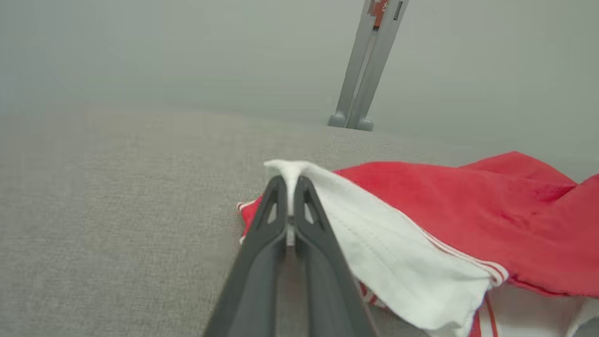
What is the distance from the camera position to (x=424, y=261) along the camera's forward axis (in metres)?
0.140

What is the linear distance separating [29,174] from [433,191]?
1.256 ft

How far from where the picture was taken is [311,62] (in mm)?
662

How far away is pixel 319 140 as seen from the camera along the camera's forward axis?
0.392 metres

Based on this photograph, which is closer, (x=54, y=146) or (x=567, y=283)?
(x=567, y=283)

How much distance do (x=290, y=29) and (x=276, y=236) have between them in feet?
2.040

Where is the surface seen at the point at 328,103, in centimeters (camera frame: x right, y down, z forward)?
(6.9, -15.9, 72.6)

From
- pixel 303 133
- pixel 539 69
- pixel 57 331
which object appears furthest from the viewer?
pixel 539 69

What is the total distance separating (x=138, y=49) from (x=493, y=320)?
2.425 feet

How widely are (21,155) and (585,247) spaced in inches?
21.07

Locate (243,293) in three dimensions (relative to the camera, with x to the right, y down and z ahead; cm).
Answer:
(-1.2, 2.6, 6.1)

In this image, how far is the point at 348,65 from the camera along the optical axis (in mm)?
670

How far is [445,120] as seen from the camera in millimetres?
759

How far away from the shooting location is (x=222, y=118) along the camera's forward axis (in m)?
0.399

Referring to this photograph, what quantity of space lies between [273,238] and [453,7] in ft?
2.269

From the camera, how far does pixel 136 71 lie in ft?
2.152

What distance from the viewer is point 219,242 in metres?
0.240

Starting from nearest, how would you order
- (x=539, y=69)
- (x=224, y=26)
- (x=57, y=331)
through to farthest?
(x=57, y=331)
(x=224, y=26)
(x=539, y=69)

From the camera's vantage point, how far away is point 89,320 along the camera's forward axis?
0.180m

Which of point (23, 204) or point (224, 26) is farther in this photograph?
point (224, 26)

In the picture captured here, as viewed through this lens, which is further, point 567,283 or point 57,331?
point 567,283

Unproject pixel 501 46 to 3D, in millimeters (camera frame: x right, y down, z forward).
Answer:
(428, -261, 647)

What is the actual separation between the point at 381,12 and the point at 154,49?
1.591 ft
